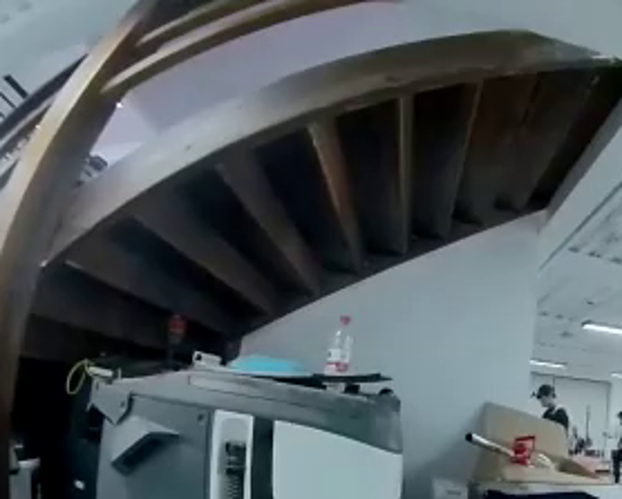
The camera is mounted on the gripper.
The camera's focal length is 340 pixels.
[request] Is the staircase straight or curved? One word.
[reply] Curved
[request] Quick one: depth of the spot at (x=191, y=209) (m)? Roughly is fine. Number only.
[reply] 1.2
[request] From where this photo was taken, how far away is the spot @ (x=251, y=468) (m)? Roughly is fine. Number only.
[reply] 0.6
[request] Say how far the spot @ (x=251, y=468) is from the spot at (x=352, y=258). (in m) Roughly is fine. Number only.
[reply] 1.4
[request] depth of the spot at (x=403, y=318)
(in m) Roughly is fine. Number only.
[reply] 1.9
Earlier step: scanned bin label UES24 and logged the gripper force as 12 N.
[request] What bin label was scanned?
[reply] The scanned bin label was UES24.
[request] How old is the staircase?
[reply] I can't tell the staircase's age from the photo.
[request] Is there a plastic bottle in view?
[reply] Yes, there is a plastic bottle in view.
